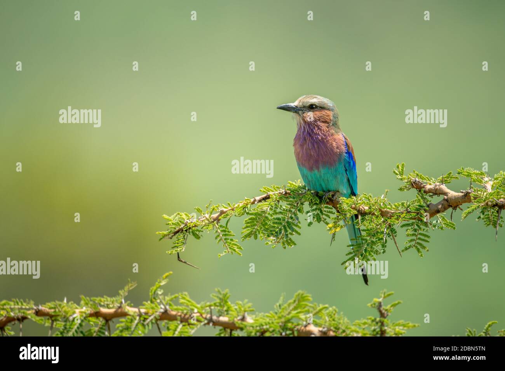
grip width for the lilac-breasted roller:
8.6 centimeters
